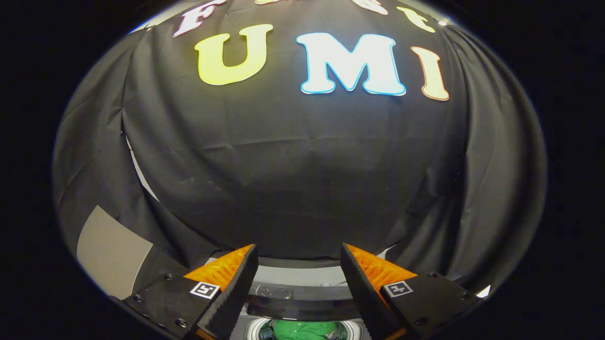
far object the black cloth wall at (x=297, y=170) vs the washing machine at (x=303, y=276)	washing machine
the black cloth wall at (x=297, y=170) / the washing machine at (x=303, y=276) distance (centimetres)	80
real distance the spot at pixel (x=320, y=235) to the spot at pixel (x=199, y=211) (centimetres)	66
